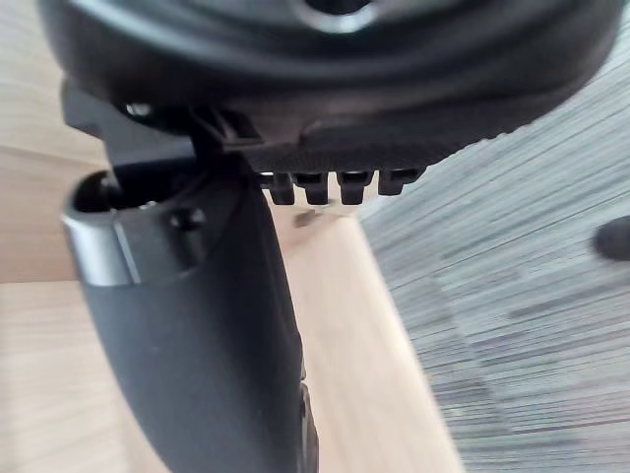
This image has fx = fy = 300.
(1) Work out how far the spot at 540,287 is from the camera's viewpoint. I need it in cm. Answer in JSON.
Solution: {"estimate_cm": 51.2}
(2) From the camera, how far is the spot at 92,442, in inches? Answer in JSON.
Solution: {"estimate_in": 18.6}
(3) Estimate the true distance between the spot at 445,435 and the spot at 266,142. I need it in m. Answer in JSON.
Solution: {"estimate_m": 0.708}
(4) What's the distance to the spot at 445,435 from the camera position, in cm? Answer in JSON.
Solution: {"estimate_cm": 58.4}
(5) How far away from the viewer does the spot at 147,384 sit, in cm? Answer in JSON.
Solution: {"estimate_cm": 6.1}
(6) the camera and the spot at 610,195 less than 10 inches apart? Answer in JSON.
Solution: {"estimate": false}
